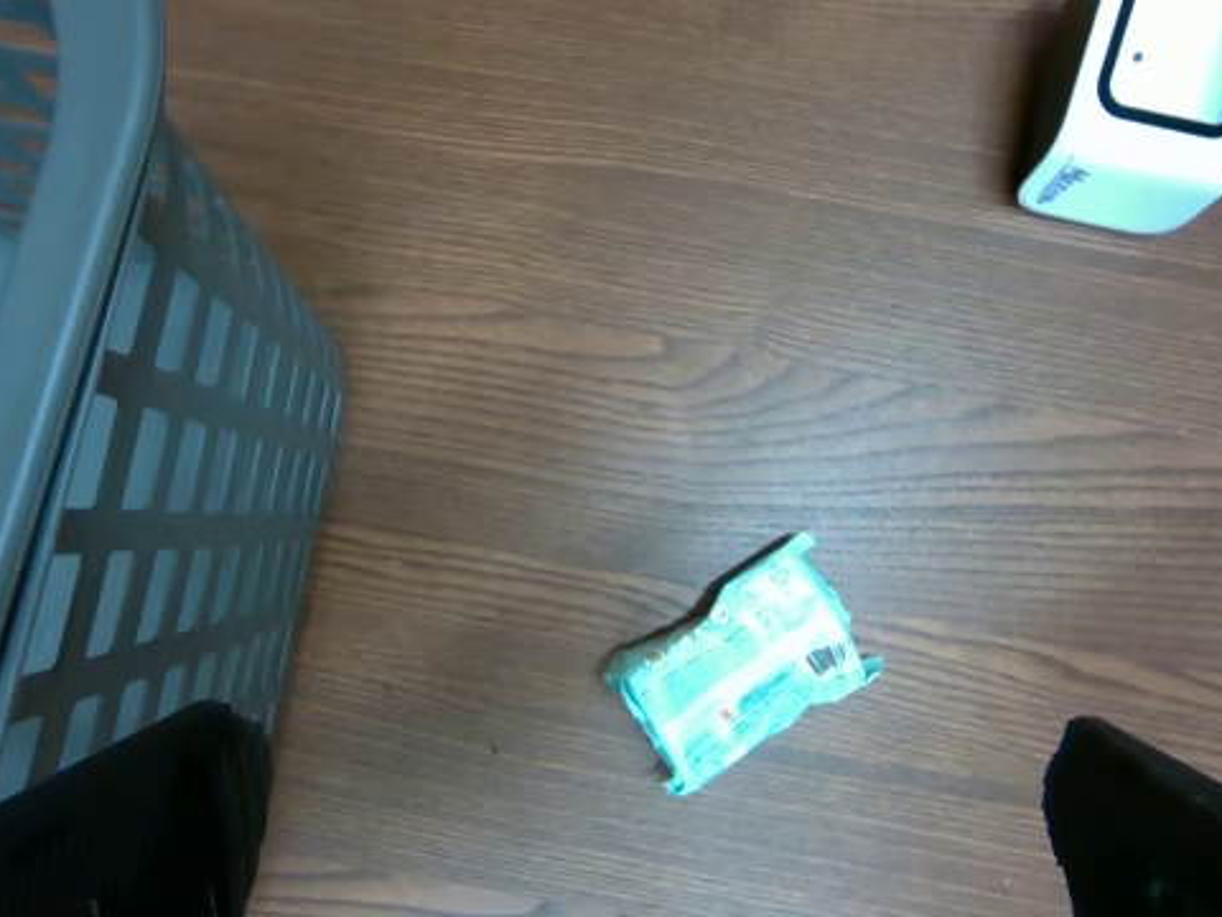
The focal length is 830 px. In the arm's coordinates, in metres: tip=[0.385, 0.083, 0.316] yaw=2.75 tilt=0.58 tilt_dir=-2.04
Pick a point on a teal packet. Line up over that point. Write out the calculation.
Teal packet: pixel (716, 683)
Where the gripper would land: (618, 604)
Gap right in the picture ≈ 0.046 m
Gap up in the picture ≈ -0.035 m
Picture right, in the arm's axes = (cos(yaw), sin(yaw)) = (cos(2.75), sin(2.75)) = (-0.924, 0.382)
Picture up, in the arm's axes = (-sin(yaw), cos(yaw)) = (-0.382, -0.924)
Move = gap right * picture right + gap up * picture up = 0.046 * (-0.924, 0.382) + (-0.035) * (-0.382, -0.924) = (-0.029, 0.050) m
Goal = tip + move = (0.385, 0.083) + (-0.029, 0.050) = (0.356, 0.133) m
Distance to move = sqrt((-0.029)^2 + 0.050^2) = 0.058 m
Lined up already (within 0.02 m)? 0.058 >= 0.02, so no
